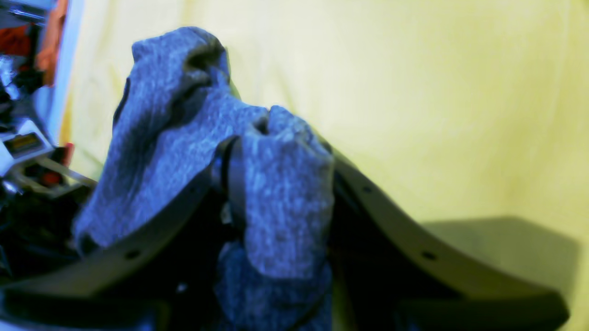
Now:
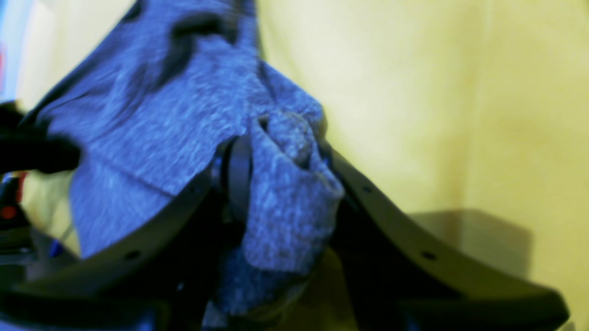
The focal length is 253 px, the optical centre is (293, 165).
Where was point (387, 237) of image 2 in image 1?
on the gripper
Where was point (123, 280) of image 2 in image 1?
on the gripper
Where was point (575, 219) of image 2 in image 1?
out of view
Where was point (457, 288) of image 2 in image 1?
on the gripper
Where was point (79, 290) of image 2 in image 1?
on the gripper
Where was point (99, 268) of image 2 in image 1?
on the gripper
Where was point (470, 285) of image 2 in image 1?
on the gripper
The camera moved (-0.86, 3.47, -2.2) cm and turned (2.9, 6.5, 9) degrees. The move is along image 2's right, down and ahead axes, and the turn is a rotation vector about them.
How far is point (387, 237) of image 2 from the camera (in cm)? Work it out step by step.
Match in image 1: it moves with the camera, so can't triangulate
Estimated depth ~ 6.4 cm
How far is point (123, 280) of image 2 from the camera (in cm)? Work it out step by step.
Match in image 1: it moves with the camera, so can't triangulate
Estimated depth ~ 5.0 cm
